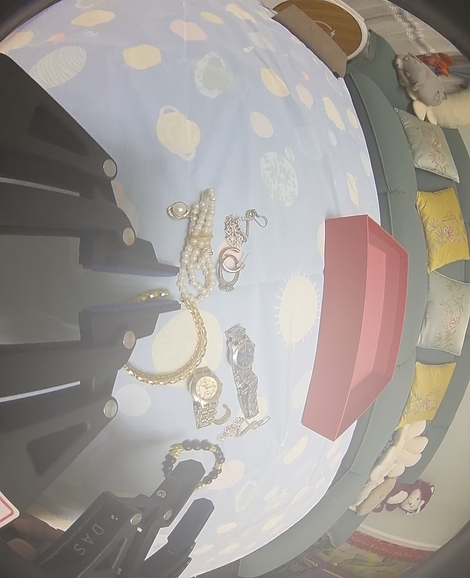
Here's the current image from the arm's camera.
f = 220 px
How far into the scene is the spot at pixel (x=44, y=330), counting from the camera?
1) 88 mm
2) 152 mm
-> 1)
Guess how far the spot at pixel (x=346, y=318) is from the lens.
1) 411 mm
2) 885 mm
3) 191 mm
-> 3)
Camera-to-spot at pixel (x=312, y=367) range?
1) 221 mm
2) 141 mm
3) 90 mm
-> 1)
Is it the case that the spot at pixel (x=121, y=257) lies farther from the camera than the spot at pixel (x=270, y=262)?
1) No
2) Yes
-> 1)
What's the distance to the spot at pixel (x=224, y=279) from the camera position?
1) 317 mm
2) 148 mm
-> 2)
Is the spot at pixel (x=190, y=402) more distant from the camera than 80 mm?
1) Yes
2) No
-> 1)
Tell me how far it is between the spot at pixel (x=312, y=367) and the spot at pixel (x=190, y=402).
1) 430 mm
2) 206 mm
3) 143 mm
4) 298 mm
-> 3)
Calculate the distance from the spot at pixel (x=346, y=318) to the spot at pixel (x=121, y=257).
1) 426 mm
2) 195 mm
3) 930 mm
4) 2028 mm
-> 2)
